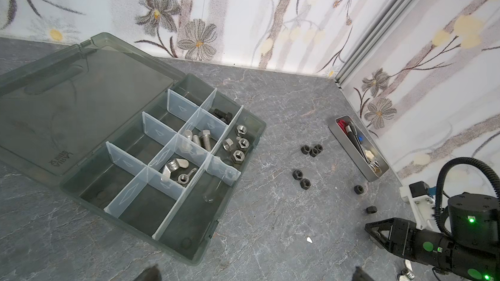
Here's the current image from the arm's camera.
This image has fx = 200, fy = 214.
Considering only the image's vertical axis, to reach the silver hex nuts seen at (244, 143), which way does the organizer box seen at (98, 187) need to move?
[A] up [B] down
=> A
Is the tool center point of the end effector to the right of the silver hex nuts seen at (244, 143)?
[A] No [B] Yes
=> B
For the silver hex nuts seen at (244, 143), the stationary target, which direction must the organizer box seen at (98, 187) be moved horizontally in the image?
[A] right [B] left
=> A
